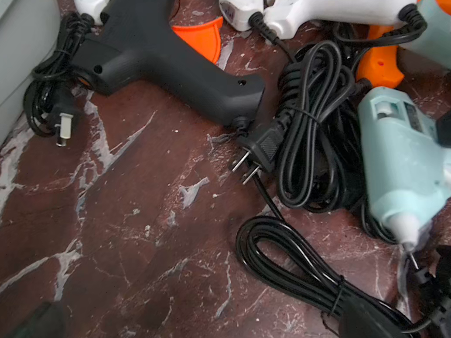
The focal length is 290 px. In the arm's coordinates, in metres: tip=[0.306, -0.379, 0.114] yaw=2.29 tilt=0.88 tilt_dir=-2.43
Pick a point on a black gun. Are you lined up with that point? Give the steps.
Black gun: pixel (146, 41)
Going straight down, the gripper lands at: (201, 297)
Offset right in the image ≈ -0.039 m
Offset up in the image ≈ 0.159 m
Image right, in the arm's axes = (cos(yaw), sin(yaw)) = (cos(2.29), sin(2.29)) = (-0.659, 0.752)
Image up, in the arm's axes = (-sin(yaw), cos(yaw)) = (-0.752, -0.659)
Move = offset right · image right + offset up · image up = -0.039 · (-0.659, 0.752) + 0.159 · (-0.752, -0.659) = (-0.094, -0.134) m
New position = tip + move = (0.306, -0.379) + (-0.094, -0.134) = (0.212, -0.513) m
Length of the move = √((-0.094)² + (-0.134)²) = 0.164 m
Lined up (within 0.02 m)? 0.164 ≥ 0.02, so no
